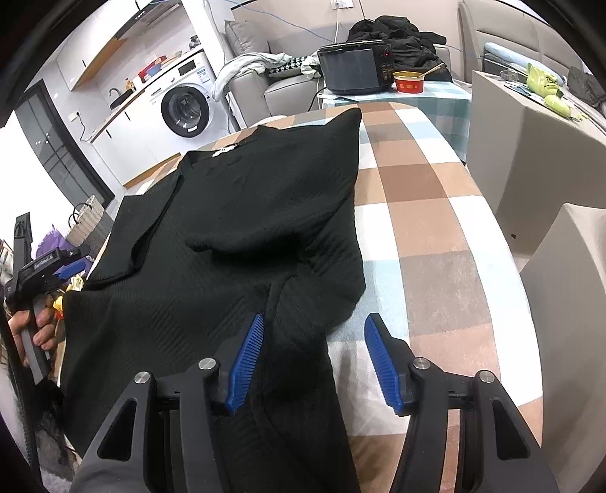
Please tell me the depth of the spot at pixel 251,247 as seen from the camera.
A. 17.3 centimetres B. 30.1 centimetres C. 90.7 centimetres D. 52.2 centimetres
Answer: A.
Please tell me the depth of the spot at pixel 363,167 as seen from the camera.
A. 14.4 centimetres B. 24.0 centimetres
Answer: B.
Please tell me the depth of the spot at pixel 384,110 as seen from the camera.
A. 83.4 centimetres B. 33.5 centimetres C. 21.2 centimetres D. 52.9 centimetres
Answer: B.
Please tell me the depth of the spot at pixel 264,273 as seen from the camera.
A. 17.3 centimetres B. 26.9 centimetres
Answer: A.
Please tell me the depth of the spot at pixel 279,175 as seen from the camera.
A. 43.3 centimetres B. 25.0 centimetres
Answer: B.
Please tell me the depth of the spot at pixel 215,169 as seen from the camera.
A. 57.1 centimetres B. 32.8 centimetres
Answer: B.
